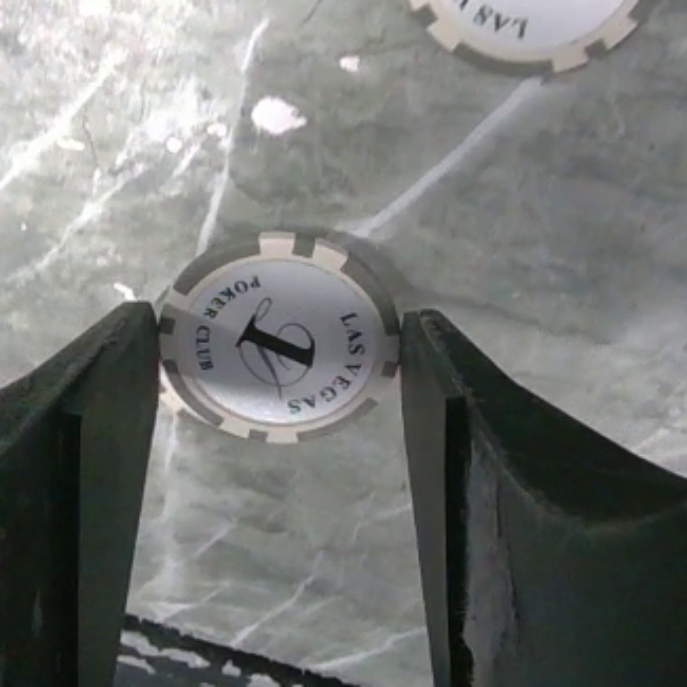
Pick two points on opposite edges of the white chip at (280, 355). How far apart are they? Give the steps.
Real size ≈ 3.8 cm
Opposite edges: (280, 233), (280, 442)
Size in pixels = 442 - 233 = 209 px
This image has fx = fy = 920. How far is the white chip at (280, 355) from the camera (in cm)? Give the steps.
Depth = focal length × real size / size in pixels = 920 × 3.8 / 209 = 16.7 cm
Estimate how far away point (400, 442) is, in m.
0.18
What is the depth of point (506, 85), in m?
0.15
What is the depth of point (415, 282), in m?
0.17
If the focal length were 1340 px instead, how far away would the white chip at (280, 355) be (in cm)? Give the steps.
Depth = focal length × real size / size in pixels = 1340 × 3.8 / 209 = 24.4 cm
